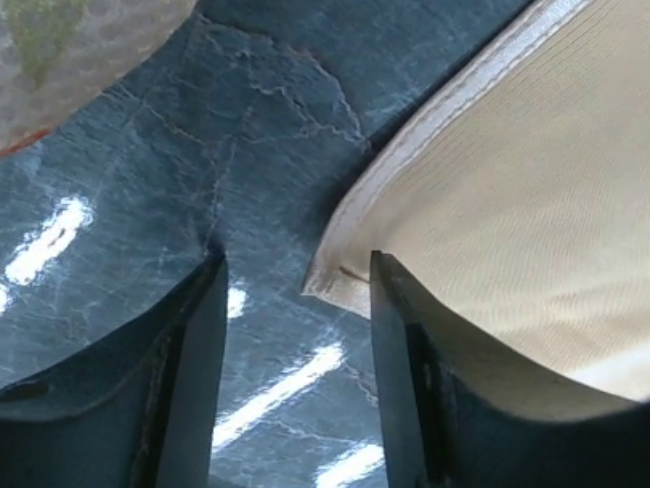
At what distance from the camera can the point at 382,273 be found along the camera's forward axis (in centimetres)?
13.6

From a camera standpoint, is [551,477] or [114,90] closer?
[551,477]

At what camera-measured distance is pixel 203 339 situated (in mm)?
111

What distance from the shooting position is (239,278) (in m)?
0.154

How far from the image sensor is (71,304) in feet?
0.496

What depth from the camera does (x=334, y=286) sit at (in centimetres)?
15.9

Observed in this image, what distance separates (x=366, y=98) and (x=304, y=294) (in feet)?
0.189

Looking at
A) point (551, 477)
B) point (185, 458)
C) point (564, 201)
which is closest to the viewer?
point (551, 477)

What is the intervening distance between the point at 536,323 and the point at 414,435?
10.9 centimetres

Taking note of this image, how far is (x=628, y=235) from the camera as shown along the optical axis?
166 mm

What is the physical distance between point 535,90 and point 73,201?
100mm

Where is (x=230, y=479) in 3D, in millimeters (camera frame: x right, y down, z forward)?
(-33, 81, 222)

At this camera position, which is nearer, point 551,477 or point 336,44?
point 551,477

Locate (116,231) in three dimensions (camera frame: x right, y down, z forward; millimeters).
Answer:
(-46, -3, 138)

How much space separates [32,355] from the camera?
0.162m

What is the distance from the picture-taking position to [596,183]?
0.152m

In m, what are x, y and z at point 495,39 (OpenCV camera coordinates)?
(0.033, -0.040, 0.120)

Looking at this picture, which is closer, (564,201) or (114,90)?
(114,90)

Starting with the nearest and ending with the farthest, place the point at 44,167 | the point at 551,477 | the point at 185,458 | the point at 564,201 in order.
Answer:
the point at 551,477 < the point at 185,458 < the point at 44,167 < the point at 564,201

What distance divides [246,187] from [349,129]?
1.01 inches

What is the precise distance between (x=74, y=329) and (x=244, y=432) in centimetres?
6.9

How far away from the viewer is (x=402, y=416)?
0.101 metres

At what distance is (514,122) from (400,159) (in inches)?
1.01
